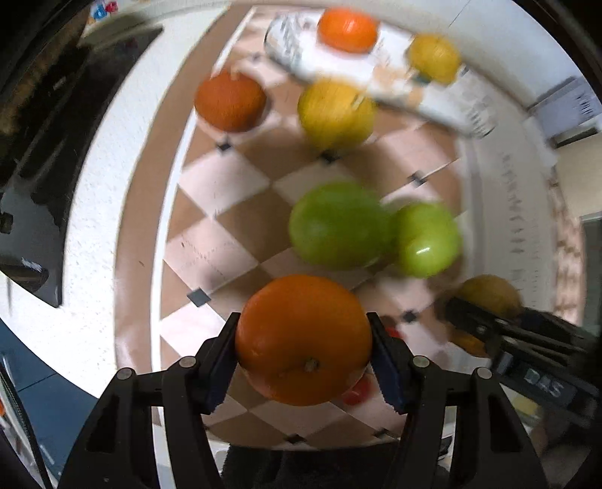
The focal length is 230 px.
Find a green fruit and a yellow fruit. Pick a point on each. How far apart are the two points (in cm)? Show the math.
Green fruit: at (339, 226), depth ≈ 12.0 cm
Yellow fruit: at (335, 113), depth ≈ 12.4 cm
Offset in the image plane ≈ 7.4 cm
Depth offset = 12.4 - 12.0 = 0.4 cm
Total distance = sqrt(offset in the image plane^2 + depth offset^2) = sqrt(7.4^2 + 0.4^2) = 7.4 cm
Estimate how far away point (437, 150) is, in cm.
18.9
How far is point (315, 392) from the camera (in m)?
0.083
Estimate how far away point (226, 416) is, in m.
0.153
